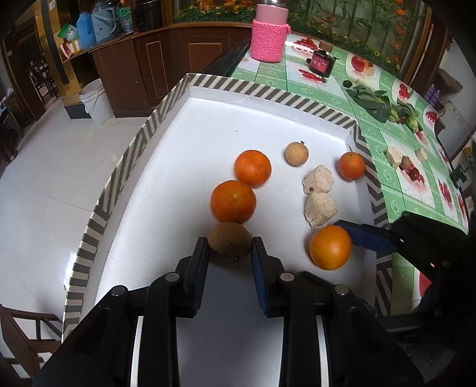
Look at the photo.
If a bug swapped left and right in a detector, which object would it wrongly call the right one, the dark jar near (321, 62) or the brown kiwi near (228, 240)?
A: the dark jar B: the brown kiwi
B
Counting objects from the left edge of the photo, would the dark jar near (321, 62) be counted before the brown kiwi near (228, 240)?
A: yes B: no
B
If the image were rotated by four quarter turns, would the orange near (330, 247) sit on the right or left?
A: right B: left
A
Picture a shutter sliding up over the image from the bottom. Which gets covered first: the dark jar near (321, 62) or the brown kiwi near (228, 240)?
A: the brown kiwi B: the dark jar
A
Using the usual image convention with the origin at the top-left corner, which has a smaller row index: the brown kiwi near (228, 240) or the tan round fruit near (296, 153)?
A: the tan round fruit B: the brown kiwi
A
